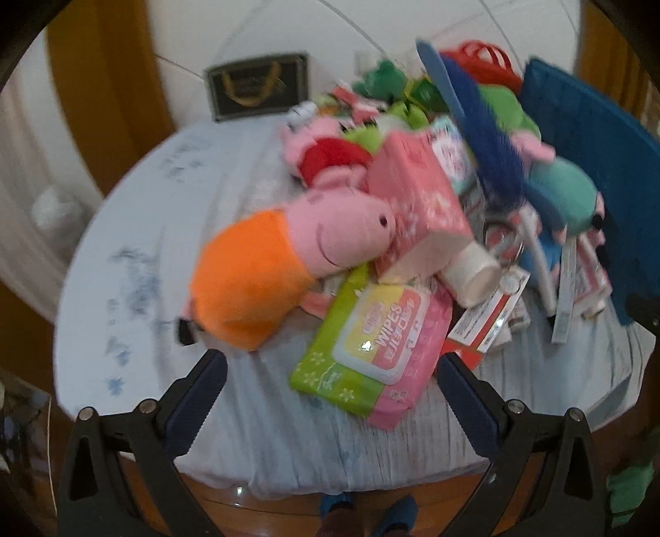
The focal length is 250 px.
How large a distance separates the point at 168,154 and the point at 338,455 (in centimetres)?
75.5

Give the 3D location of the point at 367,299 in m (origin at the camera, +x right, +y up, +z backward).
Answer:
(0.035, -0.019, -0.228)

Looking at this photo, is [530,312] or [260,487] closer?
[260,487]

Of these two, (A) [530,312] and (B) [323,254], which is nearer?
(B) [323,254]

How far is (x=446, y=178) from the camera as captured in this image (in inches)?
7.49

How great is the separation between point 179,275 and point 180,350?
0.356ft

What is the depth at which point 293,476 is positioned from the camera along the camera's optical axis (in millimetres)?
174

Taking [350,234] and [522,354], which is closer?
[350,234]

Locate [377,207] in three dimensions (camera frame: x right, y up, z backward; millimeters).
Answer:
(37, 54, -185)

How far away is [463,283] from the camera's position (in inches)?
7.82

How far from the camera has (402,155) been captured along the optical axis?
183 millimetres

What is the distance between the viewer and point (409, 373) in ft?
0.639

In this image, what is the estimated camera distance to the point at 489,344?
7.82 inches

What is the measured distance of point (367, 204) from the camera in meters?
0.183

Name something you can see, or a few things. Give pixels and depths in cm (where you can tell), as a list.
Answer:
- pig plush (285, 264): 18.6 cm
- table (136, 231): 35.4 cm
- white bottle (474, 273): 19.1 cm
- pink box (417, 194): 17.1 cm
- blue bin (594, 165)
- wipes pack (373, 347): 20.4 cm

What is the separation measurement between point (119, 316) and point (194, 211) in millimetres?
209

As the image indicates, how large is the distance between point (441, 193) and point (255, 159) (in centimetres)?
41.0

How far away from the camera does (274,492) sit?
0.165 m
